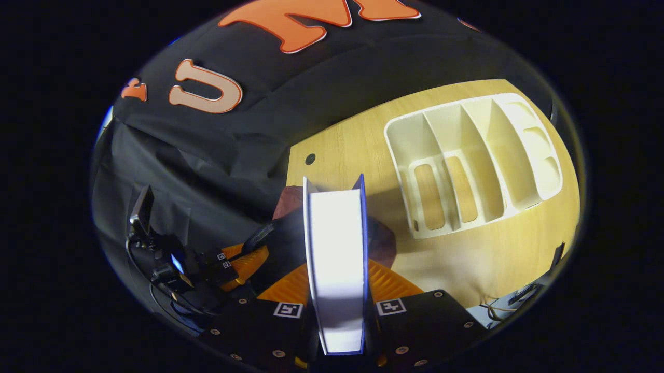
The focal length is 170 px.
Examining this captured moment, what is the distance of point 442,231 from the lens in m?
0.297

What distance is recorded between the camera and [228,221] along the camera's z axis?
730 mm

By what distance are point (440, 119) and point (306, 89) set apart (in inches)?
14.40

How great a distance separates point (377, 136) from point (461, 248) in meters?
0.434

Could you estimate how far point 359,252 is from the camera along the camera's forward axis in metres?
0.095

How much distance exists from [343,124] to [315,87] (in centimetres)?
23.7

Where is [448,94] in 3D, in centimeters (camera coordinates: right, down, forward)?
(38.4, -36.6, 35.6)

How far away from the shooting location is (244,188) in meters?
0.721

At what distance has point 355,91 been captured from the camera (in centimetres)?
41.6

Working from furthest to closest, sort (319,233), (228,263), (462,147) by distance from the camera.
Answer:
(462,147)
(228,263)
(319,233)

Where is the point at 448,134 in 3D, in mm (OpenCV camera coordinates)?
(244, -135, 268)

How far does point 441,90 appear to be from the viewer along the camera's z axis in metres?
0.373

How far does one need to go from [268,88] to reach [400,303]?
0.542 metres

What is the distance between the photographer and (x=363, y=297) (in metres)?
0.087

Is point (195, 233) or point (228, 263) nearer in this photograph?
point (228, 263)

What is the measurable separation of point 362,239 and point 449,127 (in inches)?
12.37

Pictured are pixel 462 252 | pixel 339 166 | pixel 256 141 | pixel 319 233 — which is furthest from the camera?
pixel 256 141

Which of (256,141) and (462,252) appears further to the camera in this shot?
(256,141)

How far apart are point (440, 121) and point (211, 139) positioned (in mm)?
847

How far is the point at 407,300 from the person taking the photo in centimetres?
6.4

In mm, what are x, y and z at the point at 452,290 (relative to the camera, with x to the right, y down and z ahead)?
(267, 252, 233)

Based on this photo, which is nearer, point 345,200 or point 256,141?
point 345,200

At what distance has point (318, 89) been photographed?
397 mm
